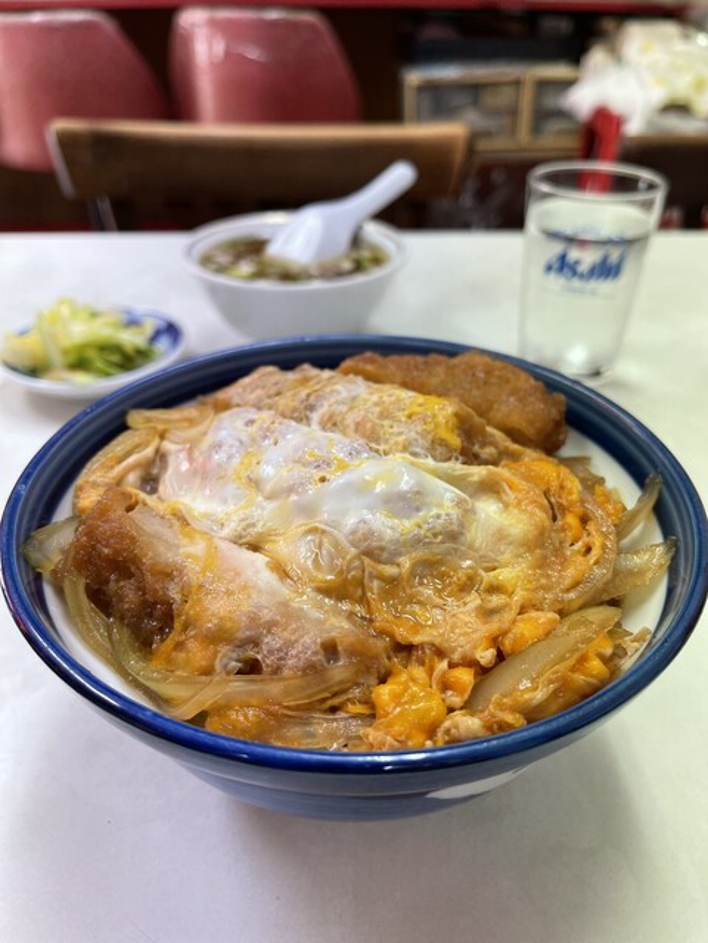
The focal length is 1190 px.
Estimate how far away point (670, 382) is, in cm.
66.2
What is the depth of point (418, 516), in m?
0.448
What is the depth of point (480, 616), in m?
0.438
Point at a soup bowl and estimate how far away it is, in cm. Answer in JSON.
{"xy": [294, 295], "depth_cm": 64.3}
